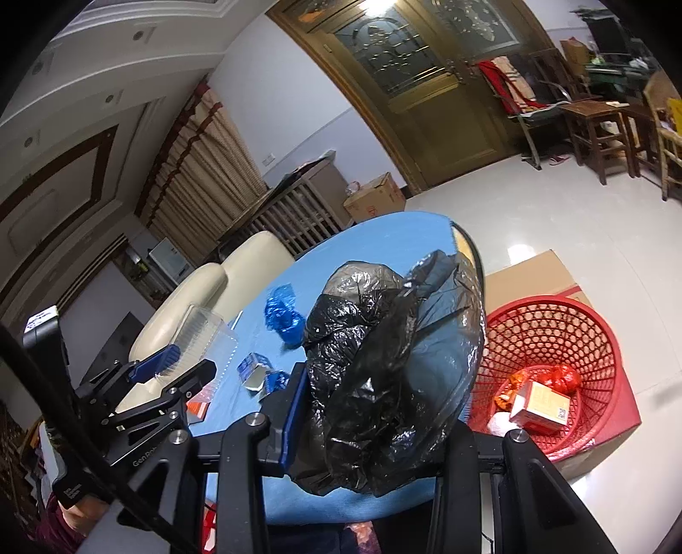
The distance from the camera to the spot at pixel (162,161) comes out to two hundred seventy-six centimetres.
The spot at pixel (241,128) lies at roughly two hundred forty-two centimetres from the camera.
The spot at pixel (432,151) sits two hundred twenty centimetres from the camera.
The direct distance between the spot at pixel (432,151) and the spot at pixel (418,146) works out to fifteen centimetres.
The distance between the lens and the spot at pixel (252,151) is two hundred sixty-two centimetres.
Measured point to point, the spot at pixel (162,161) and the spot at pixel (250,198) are one hundred sixty-nine centimetres apart.
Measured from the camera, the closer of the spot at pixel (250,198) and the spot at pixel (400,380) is the spot at pixel (400,380).
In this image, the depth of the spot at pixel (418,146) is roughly two hundred twenty centimetres.
